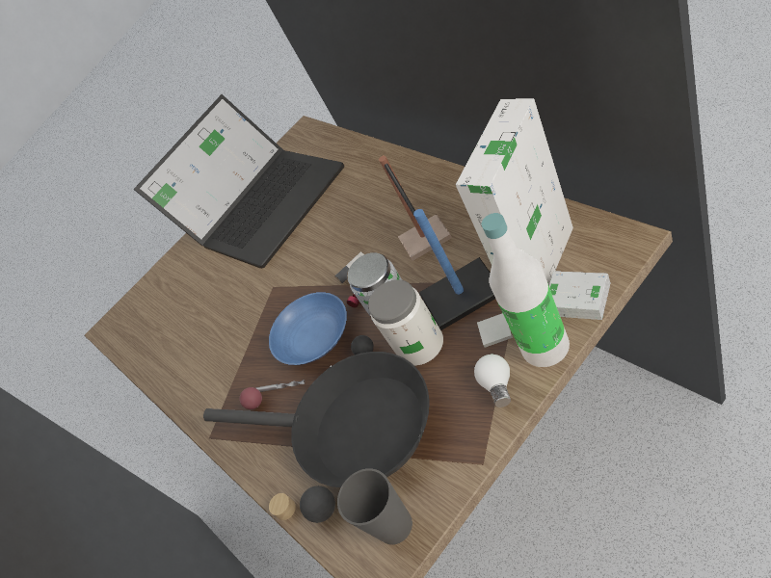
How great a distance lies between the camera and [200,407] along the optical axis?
1.36m

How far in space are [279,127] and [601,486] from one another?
215.7cm

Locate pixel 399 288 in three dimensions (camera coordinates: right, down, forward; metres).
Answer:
(0.022, -0.001, 1.146)

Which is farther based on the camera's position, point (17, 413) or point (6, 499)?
point (17, 413)

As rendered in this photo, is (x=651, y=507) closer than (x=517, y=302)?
No

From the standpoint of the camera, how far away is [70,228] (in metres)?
3.38

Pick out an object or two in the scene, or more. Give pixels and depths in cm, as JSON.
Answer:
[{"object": "tile", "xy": [494, 330], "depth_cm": 118.8}, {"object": "pan", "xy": [352, 417], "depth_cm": 119.9}]

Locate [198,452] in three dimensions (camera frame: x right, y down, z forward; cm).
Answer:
(-58.3, 50.8, 224.2)

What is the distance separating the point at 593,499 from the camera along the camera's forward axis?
168.1cm

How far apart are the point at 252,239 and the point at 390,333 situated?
0.56 metres

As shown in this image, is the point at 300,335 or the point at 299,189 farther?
the point at 299,189

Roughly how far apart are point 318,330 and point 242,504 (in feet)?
3.06

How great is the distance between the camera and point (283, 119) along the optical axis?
10.590ft

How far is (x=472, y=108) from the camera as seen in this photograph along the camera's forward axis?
56.45 inches

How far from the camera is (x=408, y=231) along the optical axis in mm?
1401

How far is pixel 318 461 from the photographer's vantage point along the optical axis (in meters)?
1.16

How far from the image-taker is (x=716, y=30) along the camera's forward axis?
8.135 feet

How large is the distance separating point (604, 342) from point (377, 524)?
1.08 meters
